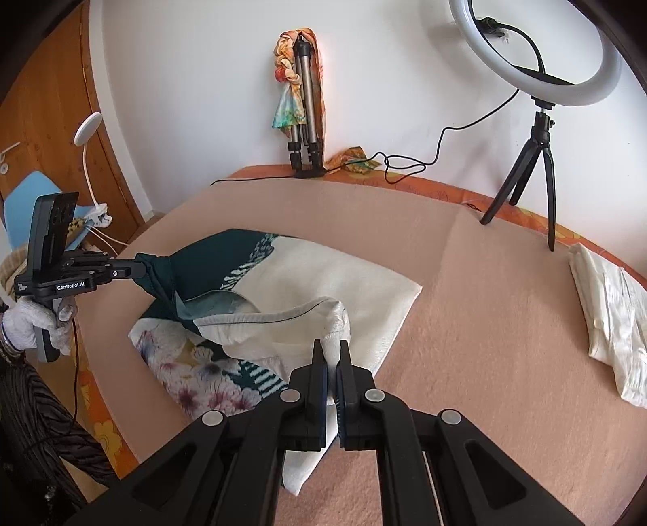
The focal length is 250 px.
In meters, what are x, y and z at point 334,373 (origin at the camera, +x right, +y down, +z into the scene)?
(0.003, 0.038, 0.094)

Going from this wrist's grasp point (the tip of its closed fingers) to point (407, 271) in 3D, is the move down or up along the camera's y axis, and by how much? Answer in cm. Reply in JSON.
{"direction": "up", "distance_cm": 4.4}

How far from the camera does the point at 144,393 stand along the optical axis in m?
0.184

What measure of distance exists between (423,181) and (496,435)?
437 millimetres

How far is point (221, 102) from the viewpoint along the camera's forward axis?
0.542m

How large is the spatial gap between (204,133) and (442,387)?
36.14 inches

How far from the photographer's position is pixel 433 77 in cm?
28.9

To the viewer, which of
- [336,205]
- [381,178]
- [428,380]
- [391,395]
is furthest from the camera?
[381,178]

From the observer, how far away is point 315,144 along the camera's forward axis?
0.463 m

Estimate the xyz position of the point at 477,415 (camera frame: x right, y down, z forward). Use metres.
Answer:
(0.123, 0.111, 0.150)

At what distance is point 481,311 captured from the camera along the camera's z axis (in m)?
0.220

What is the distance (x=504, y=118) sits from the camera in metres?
0.270

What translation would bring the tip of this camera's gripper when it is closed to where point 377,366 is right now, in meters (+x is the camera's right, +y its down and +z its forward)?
(0.041, 0.035, 0.060)

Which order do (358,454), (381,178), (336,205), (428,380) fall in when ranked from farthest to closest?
1. (381,178)
2. (336,205)
3. (428,380)
4. (358,454)

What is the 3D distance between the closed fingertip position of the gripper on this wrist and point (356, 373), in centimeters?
4.0

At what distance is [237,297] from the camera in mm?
242

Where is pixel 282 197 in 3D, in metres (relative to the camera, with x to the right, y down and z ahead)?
(-0.080, -0.149, 0.439)

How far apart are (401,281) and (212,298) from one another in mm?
196

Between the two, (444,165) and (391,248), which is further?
(444,165)

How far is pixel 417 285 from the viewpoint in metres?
0.233

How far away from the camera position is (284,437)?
0.205 feet

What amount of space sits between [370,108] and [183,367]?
0.511 metres

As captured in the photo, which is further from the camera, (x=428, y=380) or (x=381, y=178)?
(x=381, y=178)

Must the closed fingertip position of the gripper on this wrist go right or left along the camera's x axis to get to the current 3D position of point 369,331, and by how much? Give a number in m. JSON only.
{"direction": "right", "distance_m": 0.035}

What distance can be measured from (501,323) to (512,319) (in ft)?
0.057

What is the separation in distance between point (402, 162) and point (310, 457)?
0.502 meters
